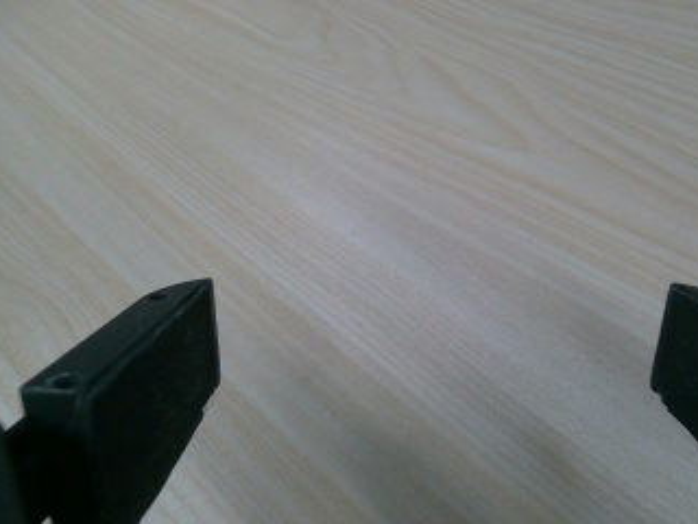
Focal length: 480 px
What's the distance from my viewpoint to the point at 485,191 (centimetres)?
16.6 centimetres, roughly.

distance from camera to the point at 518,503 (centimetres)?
It's about 11.5 centimetres away.

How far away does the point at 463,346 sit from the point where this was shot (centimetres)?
13.7 centimetres from the camera.

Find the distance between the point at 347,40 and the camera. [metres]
Roughly 0.219 metres.

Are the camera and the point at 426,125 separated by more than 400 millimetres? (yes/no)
no

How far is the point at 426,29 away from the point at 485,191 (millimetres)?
About 99 millimetres.

